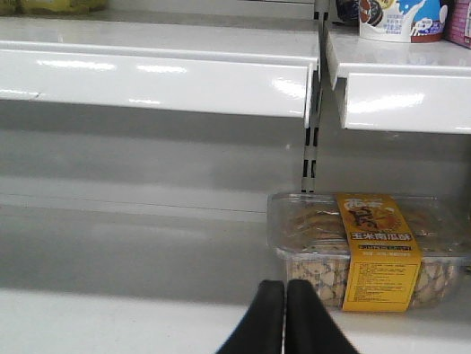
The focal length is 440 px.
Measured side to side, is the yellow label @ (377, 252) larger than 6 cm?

yes

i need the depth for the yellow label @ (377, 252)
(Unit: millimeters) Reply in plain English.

The yellow label @ (377, 252) sits 455 mm from the camera.

